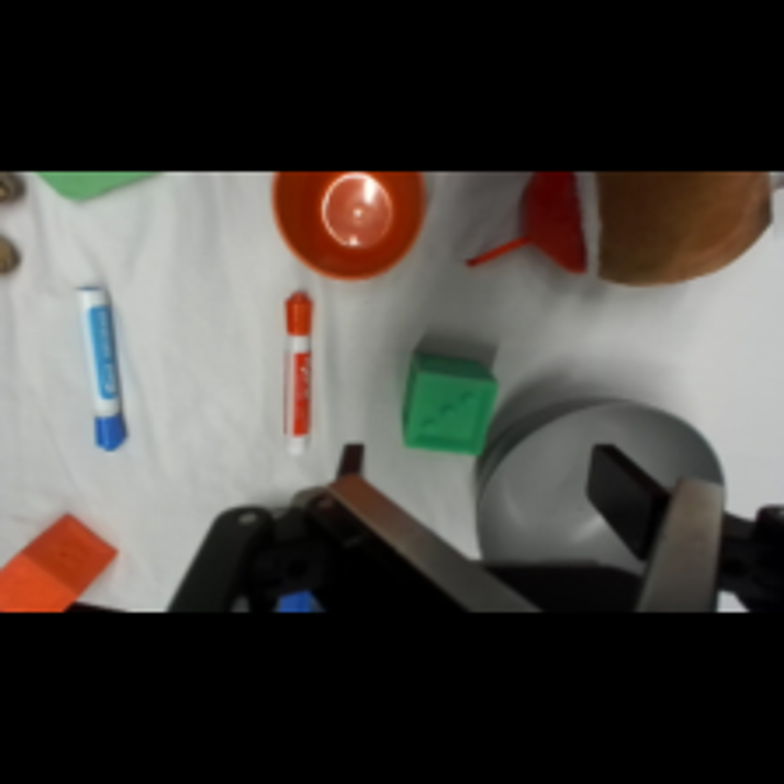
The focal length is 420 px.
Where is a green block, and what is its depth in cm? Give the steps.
Location: (449, 404)
Edges: (406, 399), (493, 411)
Apparent size = sqrt((493 - 406)^2 + (411 - 399)^2) = 88 px
Real size ≈ 5.9 cm
Distance = focal length * real size / apparent size = 420 * 5.9 / 88 = 28.2 cm
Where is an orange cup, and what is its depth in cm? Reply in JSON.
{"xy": [341, 225], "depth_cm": 29.3}
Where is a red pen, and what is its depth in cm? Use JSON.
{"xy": [299, 309], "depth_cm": 29.8}
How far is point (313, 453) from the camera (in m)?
0.347
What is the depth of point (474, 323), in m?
0.319
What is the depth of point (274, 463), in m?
0.349
